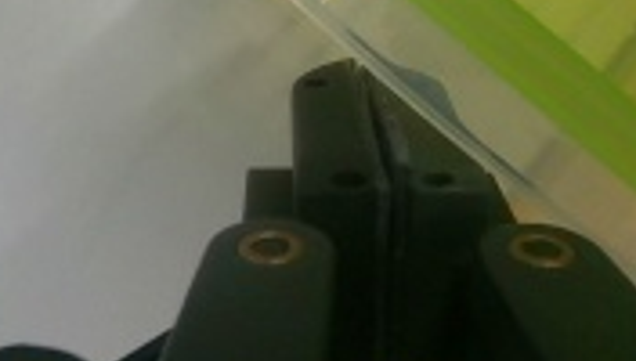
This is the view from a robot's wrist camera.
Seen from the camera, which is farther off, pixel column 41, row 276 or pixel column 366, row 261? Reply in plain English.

Measured from the camera, the farther of pixel column 41, row 276 and pixel column 366, row 261 is pixel column 41, row 276.

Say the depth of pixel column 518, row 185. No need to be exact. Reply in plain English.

Looking through the camera, pixel column 518, row 185 is about 124 millimeters away.

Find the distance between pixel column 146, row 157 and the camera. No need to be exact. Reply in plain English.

Relative to the camera, pixel column 146, row 157 sits at a depth of 117 millimeters.

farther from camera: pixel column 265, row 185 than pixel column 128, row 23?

no

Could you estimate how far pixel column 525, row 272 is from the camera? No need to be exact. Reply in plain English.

The camera sees pixel column 525, row 272 at a depth of 73 millimeters.

